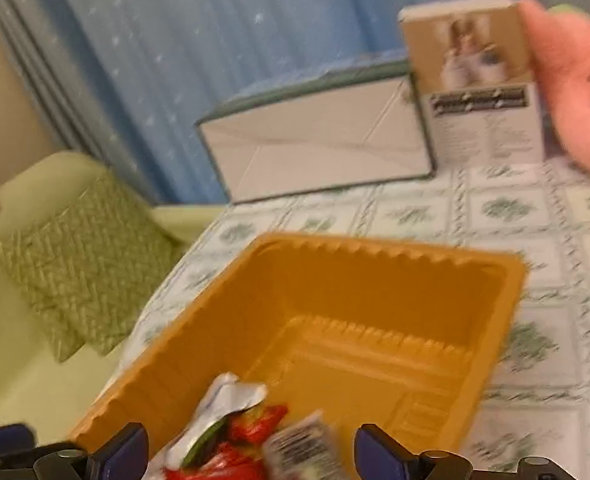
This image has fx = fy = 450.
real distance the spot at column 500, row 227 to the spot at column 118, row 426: 35.6 cm
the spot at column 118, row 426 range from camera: 26.4 cm
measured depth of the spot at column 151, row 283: 115.8 cm
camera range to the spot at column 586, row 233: 34.3 cm
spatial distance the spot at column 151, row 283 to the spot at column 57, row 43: 78.7 cm
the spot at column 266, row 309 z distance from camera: 36.3 cm
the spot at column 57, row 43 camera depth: 115.3 cm
